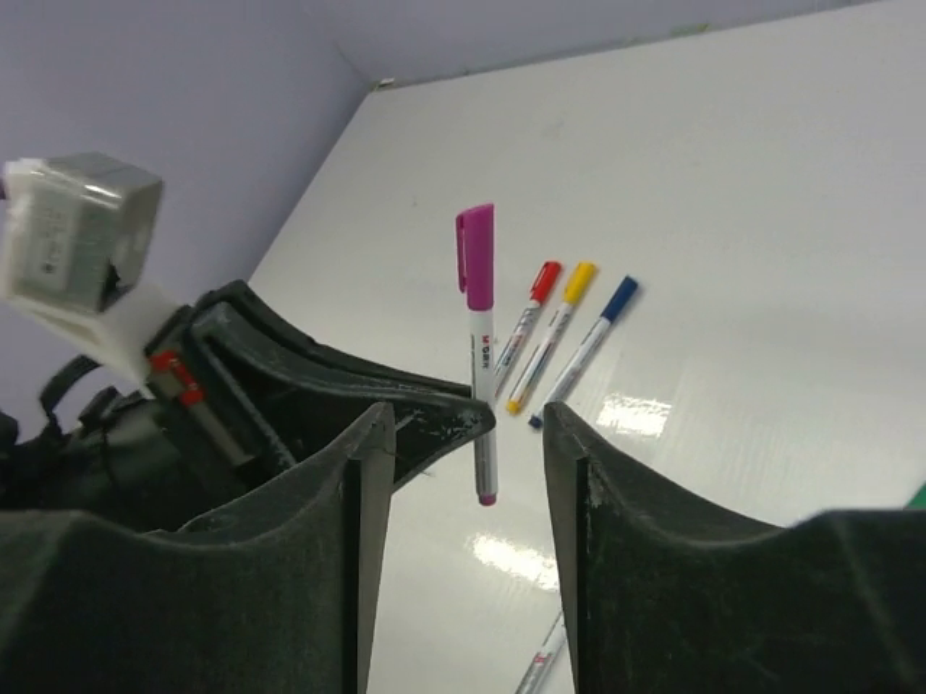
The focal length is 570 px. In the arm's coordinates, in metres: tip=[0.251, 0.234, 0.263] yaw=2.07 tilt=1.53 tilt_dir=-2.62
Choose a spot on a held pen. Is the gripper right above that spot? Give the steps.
Held pen: pixel (478, 363)
Going straight down, the gripper lands at: (683, 603)
Error right in the picture ≈ -0.029 m
Error up in the picture ≈ 0.064 m
Picture right, in the arm's axes = (cos(yaw), sin(yaw)) = (cos(2.07), sin(2.07)) = (-0.479, 0.878)
Picture up, in the arm's axes = (-sin(yaw), cos(yaw)) = (-0.878, -0.479)
Move = error right × picture right + error up × picture up = -0.029 × (-0.479, 0.878) + 0.064 × (-0.878, -0.479) = (-0.042, -0.056) m
Goal = tip + move = (0.251, 0.234) + (-0.042, -0.056) = (0.209, 0.178) m
Length of the move = √((-0.042)² + (-0.056)²) = 0.070 m
Lined up (within 0.02 m)? 0.070 ≥ 0.02, so no
